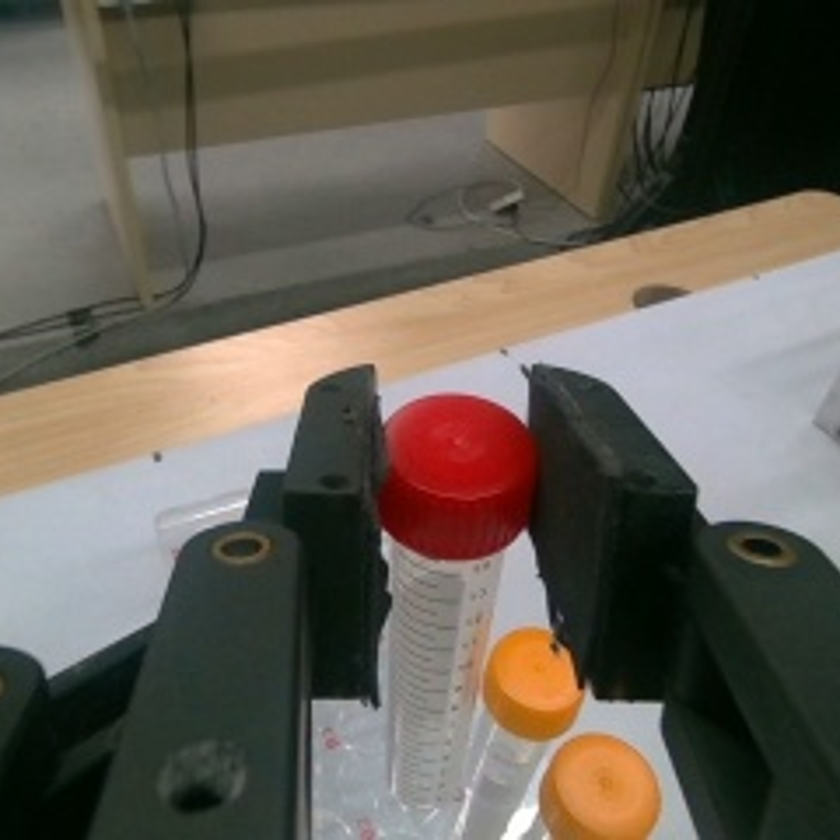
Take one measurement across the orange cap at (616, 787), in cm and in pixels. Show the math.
Real size ≈ 2.1 cm
Edges: (544, 787), (656, 787)
Size in the image = 656 - 544 = 112 px
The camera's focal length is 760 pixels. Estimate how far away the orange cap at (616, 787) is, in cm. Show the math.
Distance from the camera = focal length × real size / size in the image = 760 × 2.1 / 112 = 14.2 cm
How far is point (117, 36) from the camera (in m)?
1.28
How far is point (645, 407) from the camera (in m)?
0.40
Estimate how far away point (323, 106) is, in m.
1.49
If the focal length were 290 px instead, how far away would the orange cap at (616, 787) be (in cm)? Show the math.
Distance from the camera = focal length × real size / size in the image = 290 × 2.1 / 112 = 5.4 cm
